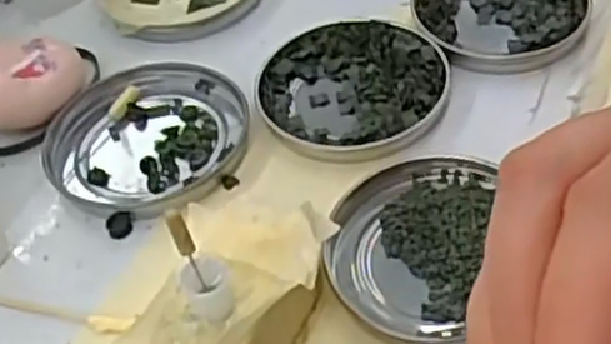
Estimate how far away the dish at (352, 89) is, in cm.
38.0
